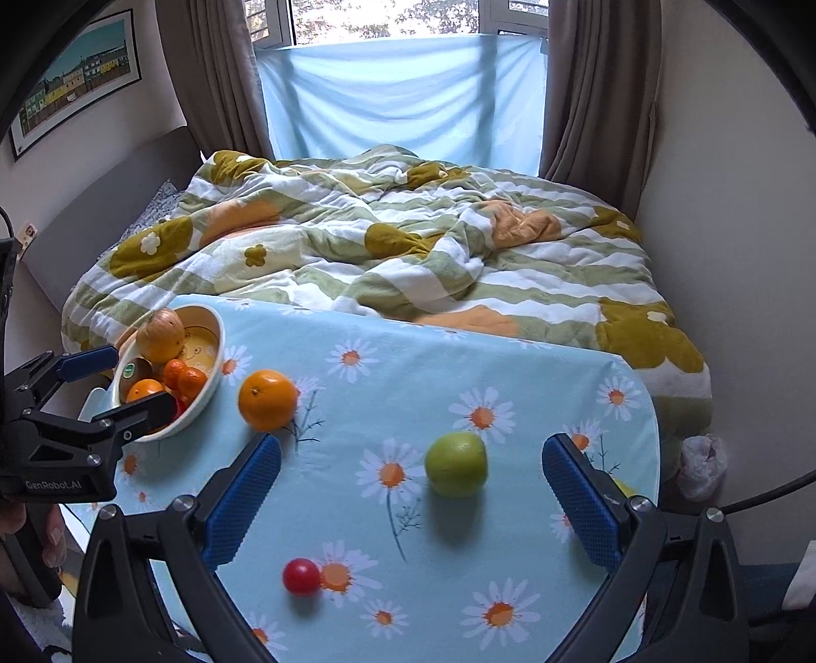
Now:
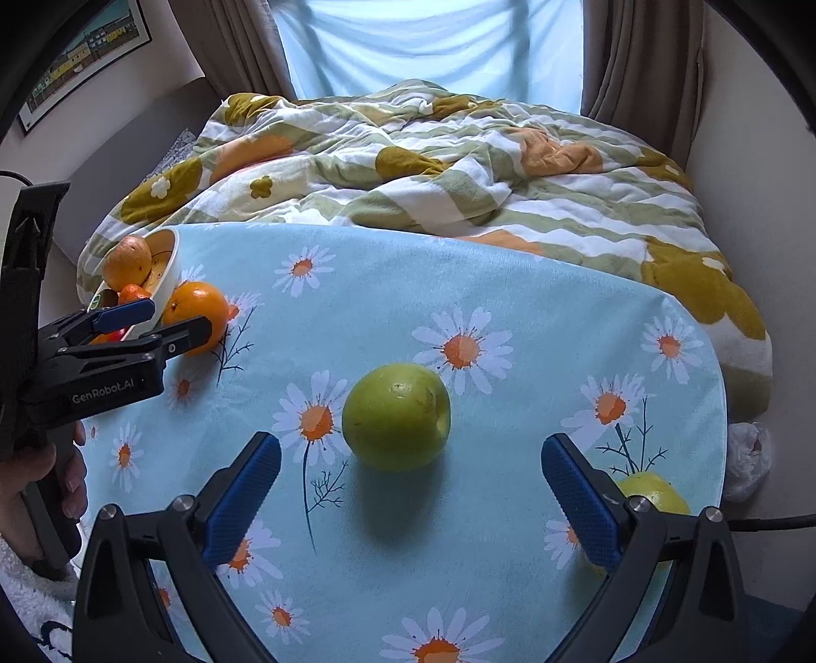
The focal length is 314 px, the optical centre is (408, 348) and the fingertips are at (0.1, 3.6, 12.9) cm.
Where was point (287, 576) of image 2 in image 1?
[386, 584]
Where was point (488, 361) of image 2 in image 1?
[500, 422]
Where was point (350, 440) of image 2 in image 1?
[427, 483]
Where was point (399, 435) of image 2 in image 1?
[469, 474]
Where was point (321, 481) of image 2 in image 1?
[403, 513]
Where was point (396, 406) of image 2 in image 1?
[467, 458]
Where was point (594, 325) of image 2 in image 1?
[564, 391]
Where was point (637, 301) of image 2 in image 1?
[593, 369]
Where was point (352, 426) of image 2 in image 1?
[441, 473]
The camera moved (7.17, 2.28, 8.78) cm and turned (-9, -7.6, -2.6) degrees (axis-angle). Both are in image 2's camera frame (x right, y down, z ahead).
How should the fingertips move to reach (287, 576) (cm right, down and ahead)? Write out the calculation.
Same point in image 1: (386, 584)
Lens distortion: too large to triangulate
Depth ≈ 13.4 cm
Right of the camera ≈ -6.9 cm
Down from the camera ≈ 13.0 cm
Offset = (right, down, depth) - fingertips = (-6.9, 13.0, 13.4) - (0.1, 3.6, 12.9) = (-7.0, 9.4, 0.5) cm
If I closed now, would that point be between the fingertips? no
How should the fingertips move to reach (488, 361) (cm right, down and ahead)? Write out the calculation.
Same point in image 1: (500, 422)
Lens distortion: too large to triangulate
Depth ≈ 18.3 cm
Right of the camera = (x - centre x) · depth / focal length = (488 - 408) · 18.3 / 314 = 4.7 cm
Down from the camera = (y - centre y) · depth / focal length = (361 - 348) · 18.3 / 314 = 0.8 cm
Offset = (right, down, depth) - fingertips = (4.7, 0.8, 18.3) - (0.1, 3.6, 12.9) = (4.6, -2.8, 5.4) cm
If I closed now, would that point be between the fingertips? no
